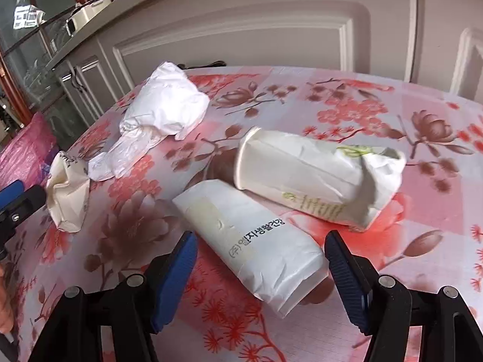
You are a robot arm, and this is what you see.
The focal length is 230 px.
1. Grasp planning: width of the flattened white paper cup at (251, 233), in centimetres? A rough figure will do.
4 cm.
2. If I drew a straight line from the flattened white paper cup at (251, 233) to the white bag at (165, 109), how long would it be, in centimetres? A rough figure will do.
15 cm.
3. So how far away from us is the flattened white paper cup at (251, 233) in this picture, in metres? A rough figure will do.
0.11 m.
